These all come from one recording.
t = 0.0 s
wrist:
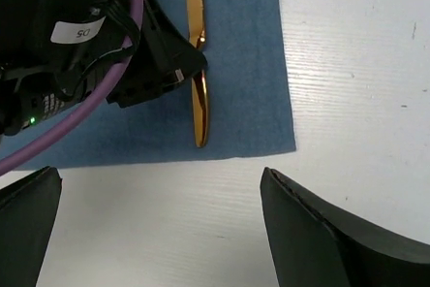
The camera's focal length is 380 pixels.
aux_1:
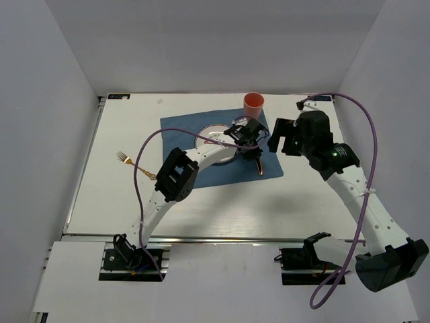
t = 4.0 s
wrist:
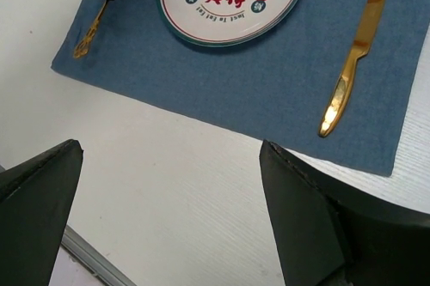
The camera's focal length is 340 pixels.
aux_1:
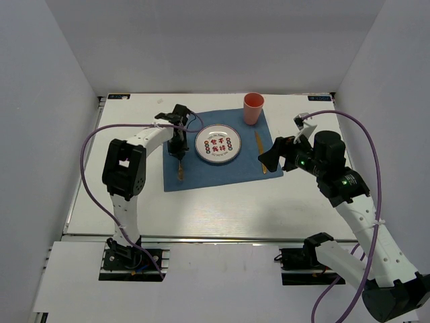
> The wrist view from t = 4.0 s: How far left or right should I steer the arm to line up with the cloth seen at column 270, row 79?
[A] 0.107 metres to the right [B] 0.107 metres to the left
[A] 0.107 metres to the right
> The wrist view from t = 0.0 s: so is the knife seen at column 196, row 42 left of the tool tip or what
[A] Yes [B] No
[B] No
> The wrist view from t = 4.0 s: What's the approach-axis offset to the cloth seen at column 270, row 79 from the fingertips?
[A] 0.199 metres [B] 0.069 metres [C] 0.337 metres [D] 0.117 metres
[A] 0.199 metres
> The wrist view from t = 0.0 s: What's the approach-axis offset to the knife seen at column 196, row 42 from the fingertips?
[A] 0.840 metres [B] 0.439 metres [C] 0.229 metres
[C] 0.229 metres
